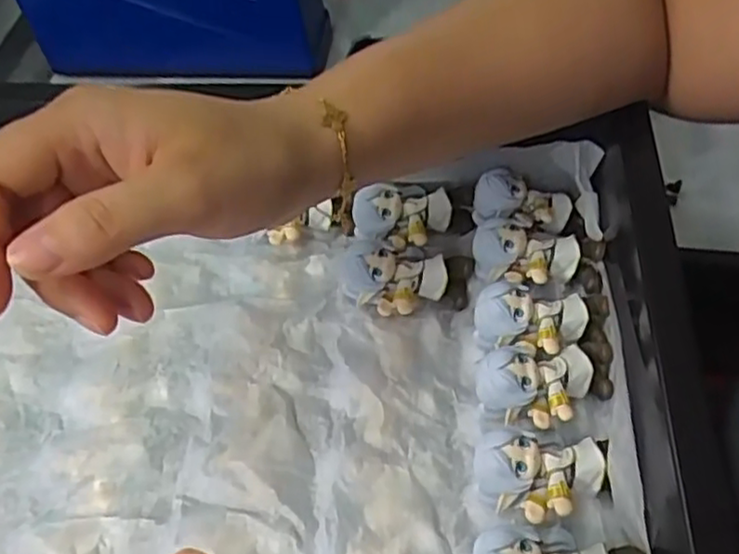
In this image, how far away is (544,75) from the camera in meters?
0.301

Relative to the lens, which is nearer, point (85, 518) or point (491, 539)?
point (491, 539)

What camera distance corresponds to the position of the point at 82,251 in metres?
0.193

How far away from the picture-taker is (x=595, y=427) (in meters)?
0.304

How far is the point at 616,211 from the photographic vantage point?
345mm

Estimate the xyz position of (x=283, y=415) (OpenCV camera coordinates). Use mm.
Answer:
(-39, 63, 318)

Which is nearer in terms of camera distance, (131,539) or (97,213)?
(97,213)

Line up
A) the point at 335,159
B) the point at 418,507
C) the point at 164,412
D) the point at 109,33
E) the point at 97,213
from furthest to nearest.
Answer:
1. the point at 109,33
2. the point at 164,412
3. the point at 418,507
4. the point at 335,159
5. the point at 97,213

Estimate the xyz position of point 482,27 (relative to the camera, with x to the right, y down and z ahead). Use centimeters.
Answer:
(4.8, -10.5, 29.0)

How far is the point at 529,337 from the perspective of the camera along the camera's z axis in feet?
1.023

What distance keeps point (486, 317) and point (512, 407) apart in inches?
1.72

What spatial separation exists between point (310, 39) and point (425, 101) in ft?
1.005

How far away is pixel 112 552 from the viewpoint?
0.290 m

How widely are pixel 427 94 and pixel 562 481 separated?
0.521 feet

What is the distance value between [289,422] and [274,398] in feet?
0.046

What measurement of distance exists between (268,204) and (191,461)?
0.465 feet

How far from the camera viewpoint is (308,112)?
23.6cm

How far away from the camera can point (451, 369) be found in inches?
13.03

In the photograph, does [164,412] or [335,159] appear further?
[164,412]

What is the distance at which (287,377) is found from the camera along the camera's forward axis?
32.8 cm

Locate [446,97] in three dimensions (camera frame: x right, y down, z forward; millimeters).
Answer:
(31, -71, 273)

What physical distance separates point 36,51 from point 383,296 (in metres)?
0.337

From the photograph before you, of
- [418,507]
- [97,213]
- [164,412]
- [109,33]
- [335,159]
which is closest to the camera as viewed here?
[97,213]
